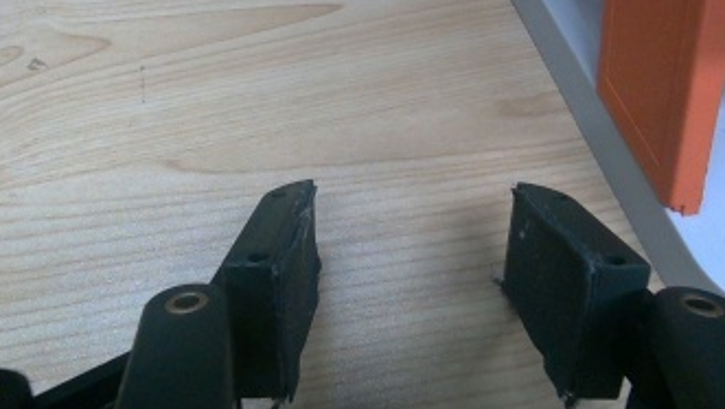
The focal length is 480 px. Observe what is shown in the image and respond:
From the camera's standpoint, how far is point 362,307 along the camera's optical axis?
0.348 ft

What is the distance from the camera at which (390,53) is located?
0.477 ft

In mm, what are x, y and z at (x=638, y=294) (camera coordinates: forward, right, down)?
(68, 40, 13)

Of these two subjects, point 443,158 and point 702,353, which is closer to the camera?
point 702,353

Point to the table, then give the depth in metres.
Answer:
(125,77), 0.140 metres

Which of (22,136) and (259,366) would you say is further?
(22,136)

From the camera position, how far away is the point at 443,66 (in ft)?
0.468

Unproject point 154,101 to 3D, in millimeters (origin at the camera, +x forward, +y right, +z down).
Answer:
(136, -59, -29)

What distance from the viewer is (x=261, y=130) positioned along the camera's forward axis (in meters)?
0.131

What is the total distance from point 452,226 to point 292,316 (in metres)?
0.053

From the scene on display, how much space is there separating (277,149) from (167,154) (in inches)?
1.14

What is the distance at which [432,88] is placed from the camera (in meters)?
0.138

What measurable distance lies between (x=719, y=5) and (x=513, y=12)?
0.249ft

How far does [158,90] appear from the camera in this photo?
138 millimetres

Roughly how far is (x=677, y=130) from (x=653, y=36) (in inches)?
0.81

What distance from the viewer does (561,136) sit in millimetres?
130

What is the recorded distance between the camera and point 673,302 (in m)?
0.065

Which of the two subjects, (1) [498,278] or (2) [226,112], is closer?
(1) [498,278]
